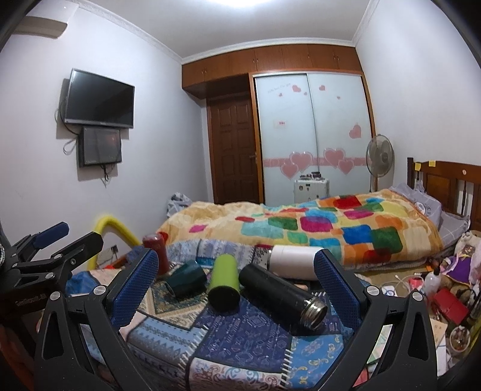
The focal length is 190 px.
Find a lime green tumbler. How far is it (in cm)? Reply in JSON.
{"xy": [225, 283], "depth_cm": 33.6}
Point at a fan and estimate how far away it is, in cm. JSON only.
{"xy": [379, 159], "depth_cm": 136.9}
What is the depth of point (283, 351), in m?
0.213
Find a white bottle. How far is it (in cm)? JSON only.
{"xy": [293, 262], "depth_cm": 39.4}
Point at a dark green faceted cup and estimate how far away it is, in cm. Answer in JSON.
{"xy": [187, 278], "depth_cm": 38.1}
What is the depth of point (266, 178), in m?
2.290
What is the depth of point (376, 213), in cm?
77.7
